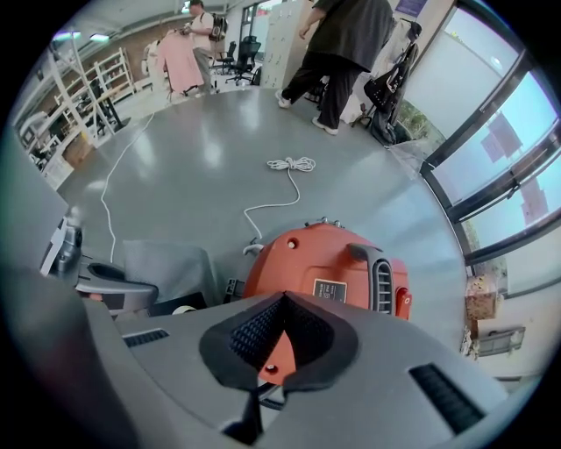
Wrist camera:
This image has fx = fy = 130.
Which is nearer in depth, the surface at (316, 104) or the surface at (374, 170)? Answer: surface at (374, 170)
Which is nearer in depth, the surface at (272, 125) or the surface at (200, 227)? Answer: surface at (200, 227)
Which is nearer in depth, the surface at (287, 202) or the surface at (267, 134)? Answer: surface at (287, 202)
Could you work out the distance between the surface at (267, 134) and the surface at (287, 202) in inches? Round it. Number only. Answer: 24
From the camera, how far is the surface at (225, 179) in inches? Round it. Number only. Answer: 25
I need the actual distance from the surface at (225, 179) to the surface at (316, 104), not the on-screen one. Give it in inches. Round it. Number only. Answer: 67
